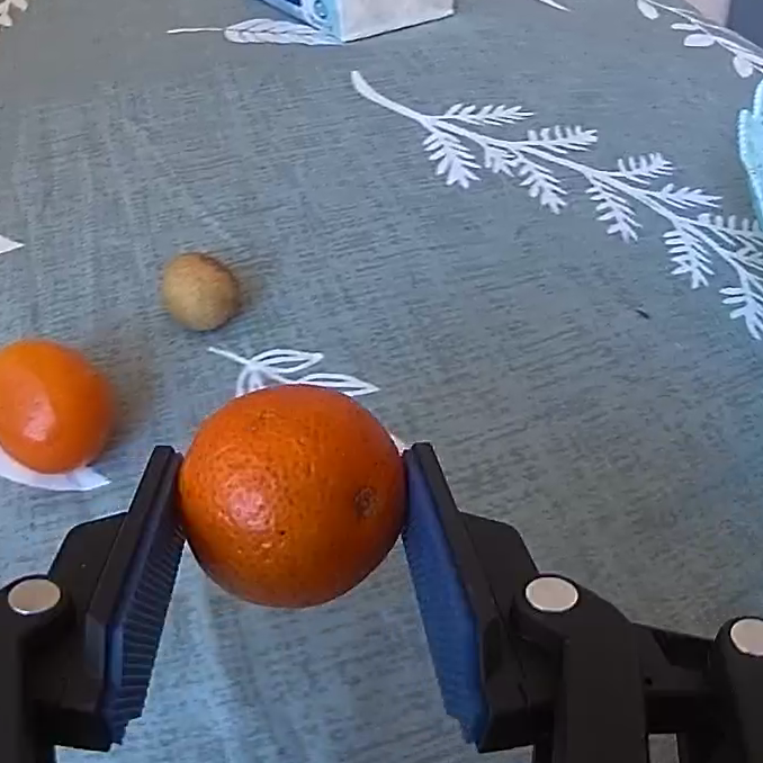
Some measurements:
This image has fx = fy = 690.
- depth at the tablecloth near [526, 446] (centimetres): 19
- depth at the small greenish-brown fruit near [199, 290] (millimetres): 220
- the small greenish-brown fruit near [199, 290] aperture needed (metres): 0.03
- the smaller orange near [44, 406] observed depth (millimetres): 178
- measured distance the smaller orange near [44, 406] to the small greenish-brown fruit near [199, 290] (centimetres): 6
